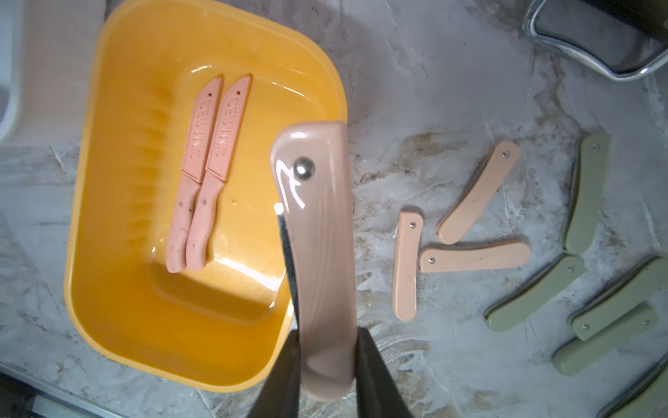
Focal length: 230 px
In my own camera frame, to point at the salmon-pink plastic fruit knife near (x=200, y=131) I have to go up.
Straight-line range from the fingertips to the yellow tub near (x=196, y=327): 0.17 m.
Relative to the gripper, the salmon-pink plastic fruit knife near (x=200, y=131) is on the left.
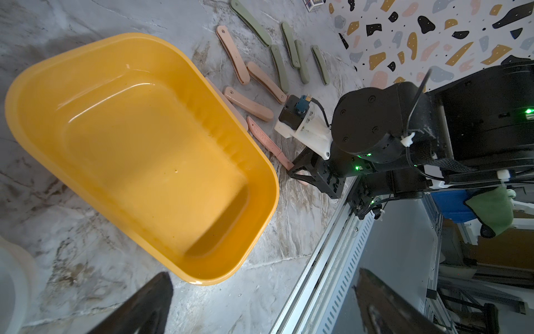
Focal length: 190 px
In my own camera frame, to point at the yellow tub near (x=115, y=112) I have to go up.
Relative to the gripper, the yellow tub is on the left.
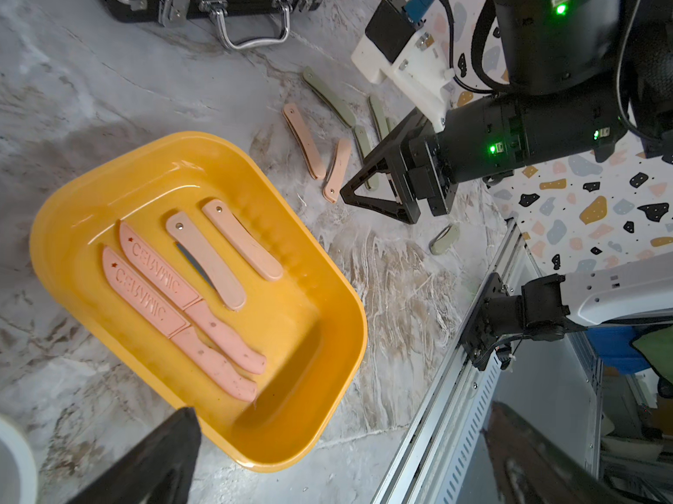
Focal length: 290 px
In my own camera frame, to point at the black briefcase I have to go up.
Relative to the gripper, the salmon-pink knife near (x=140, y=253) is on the left.
